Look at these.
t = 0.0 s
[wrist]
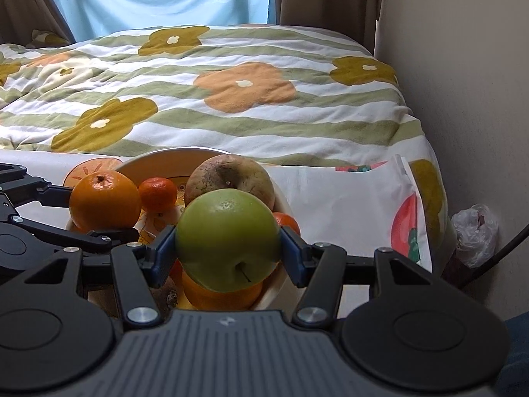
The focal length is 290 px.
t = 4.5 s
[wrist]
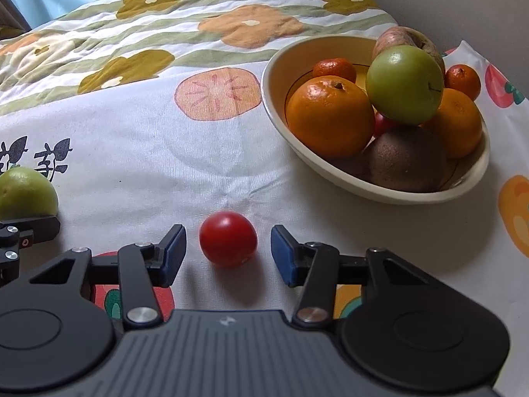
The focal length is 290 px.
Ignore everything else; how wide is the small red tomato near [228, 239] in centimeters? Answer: 3.0 centimeters
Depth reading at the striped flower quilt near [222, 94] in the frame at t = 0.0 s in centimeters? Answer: 75.6 centimeters
